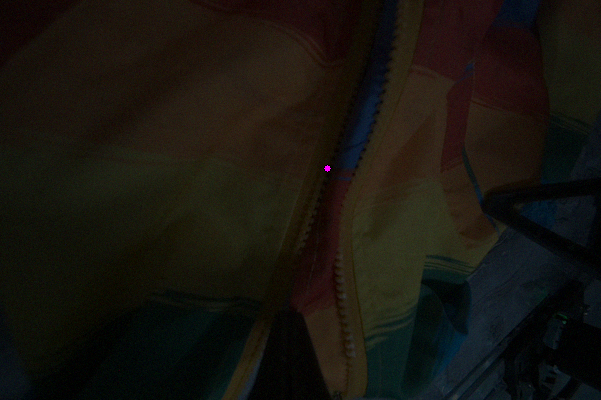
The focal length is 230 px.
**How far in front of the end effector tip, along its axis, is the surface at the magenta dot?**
~31 millimeters.

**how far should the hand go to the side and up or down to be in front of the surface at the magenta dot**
Right by 16 millimeters, up by 53 millimeters.

